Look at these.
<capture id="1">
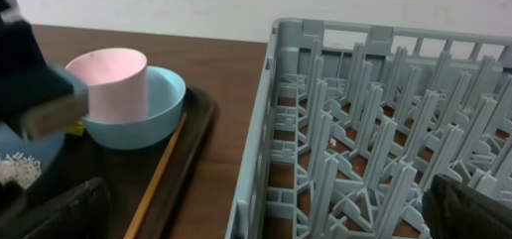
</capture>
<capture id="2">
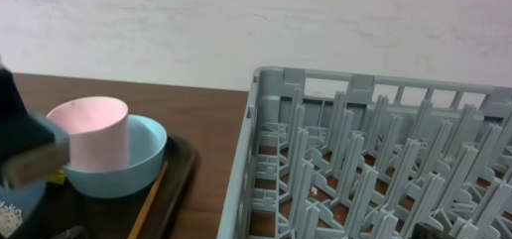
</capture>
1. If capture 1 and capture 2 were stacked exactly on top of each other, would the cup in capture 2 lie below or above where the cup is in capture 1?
below
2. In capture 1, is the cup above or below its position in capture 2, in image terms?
above
